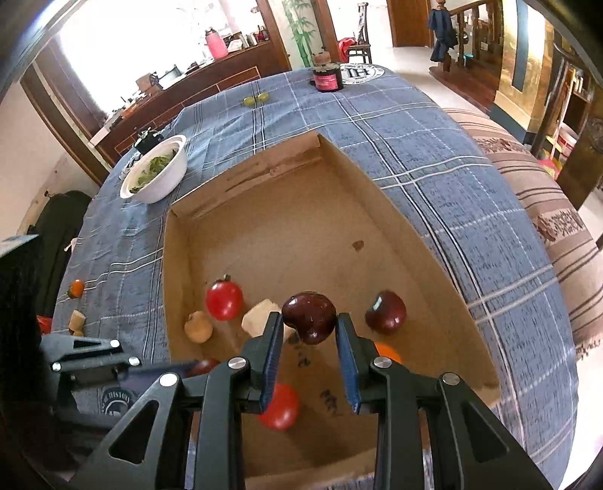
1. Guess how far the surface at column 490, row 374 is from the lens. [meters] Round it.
About 0.10 metres.
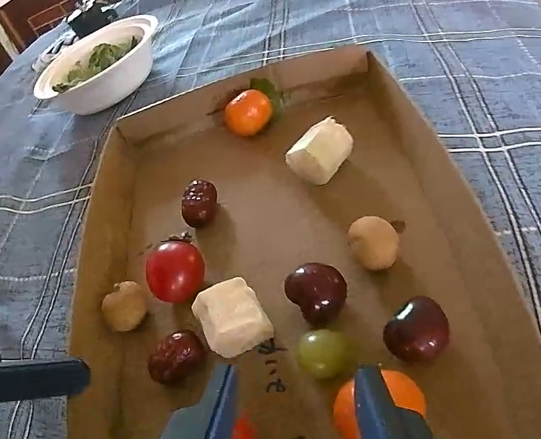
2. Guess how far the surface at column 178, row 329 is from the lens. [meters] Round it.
About 0.21 metres.
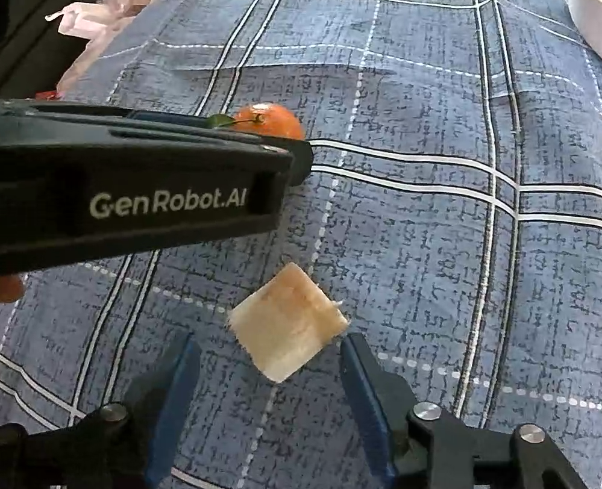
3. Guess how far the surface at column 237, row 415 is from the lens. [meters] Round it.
About 0.13 metres.
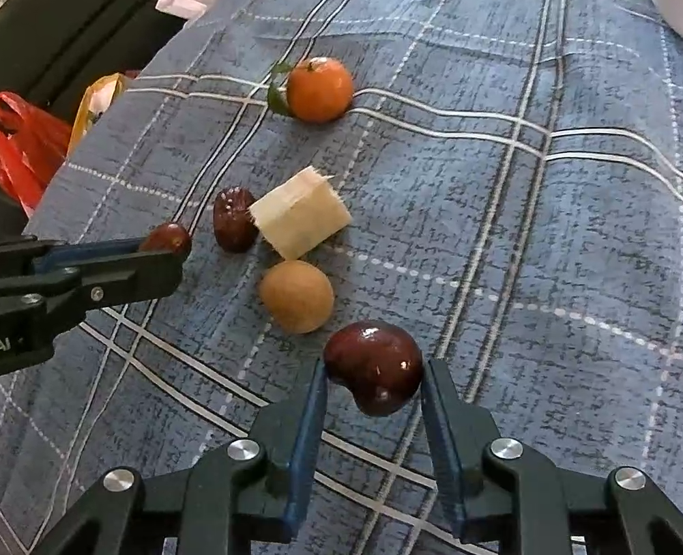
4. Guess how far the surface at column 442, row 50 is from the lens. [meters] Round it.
About 0.21 metres.
